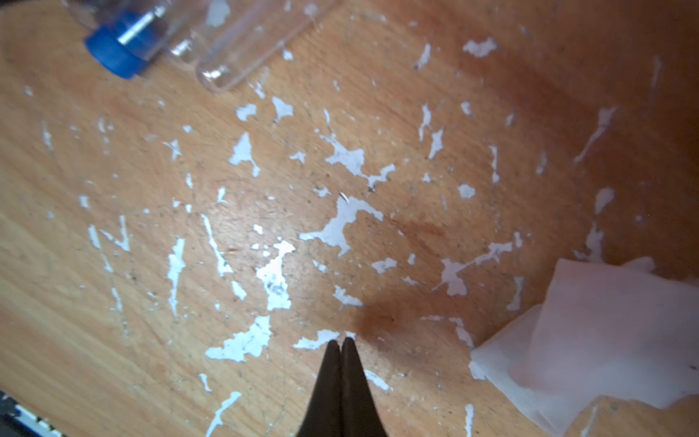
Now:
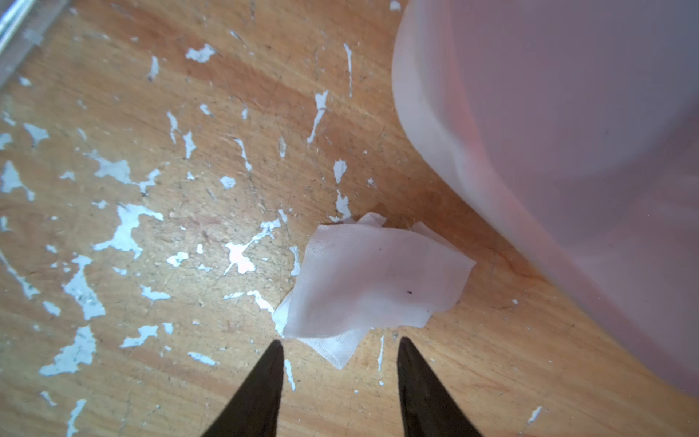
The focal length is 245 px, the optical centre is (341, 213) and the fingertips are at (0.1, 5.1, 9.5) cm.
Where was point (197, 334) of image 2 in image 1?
[379, 352]
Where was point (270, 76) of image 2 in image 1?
[553, 81]
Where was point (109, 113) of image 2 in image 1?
[360, 98]
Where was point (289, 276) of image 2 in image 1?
[504, 310]
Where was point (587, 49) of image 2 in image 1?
out of view
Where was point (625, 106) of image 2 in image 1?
out of view
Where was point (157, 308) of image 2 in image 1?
[345, 314]
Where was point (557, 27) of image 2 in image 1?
out of view
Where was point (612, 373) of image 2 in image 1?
out of view
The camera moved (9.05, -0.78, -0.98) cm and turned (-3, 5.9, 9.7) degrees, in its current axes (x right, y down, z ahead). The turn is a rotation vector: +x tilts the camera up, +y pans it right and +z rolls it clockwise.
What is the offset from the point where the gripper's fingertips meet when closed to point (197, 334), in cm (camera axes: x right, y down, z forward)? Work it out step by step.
Same point in image 1: (379, 352)
Lens distortion: small
Without the rotation = (379, 352) rotated by (3, -5.9, -9.7) degrees = (374, 328)
Shift in x = 374 - 197 = 177 px
Pixels from centre = 374 - 341 = 33 px
Depth = (focal length · move right - pixels from centre · move ahead) / shift = (245 · 9.05 - 33 · (-0.98)) / 177 = (2217.25 - (-32.34)) / 177 = 2249.59 / 177 = 12.7 cm
Right of the camera ≈ -7.5 cm
Down from the camera ≈ 5.9 cm
Offset = (right, down, depth) - fingertips = (-7.5, 5.9, 12.7) - (0.1, 5.1, 9.5) = (-7.6, 0.8, 3.2) cm
Between the fingers? no
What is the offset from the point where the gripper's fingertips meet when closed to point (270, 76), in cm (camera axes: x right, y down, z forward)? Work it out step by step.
Same point in image 1: (553, 81)
Lens distortion: small
Without the rotation = (553, 81) rotated by (3, -5.9, -9.7) degrees = (494, 44)
Shift in x = 494 - 270 = 224 px
Pixels from centre = 494 - 341 = 153 px
Depth = (focal length · move right - pixels from centre · move ahead) / shift = (245 · 9.05 - 153 · (-0.98)) / 224 = (2217.25 - (-149.94)) / 224 = 2367.19 / 224 = 10.6 cm
Right of the camera ≈ -3.1 cm
Down from the camera ≈ -5.5 cm
Offset = (right, down, depth) - fingertips = (-3.1, -5.5, 10.6) - (0.1, 5.1, 9.5) = (-3.2, -10.6, 1.1) cm
Between the fingers? no
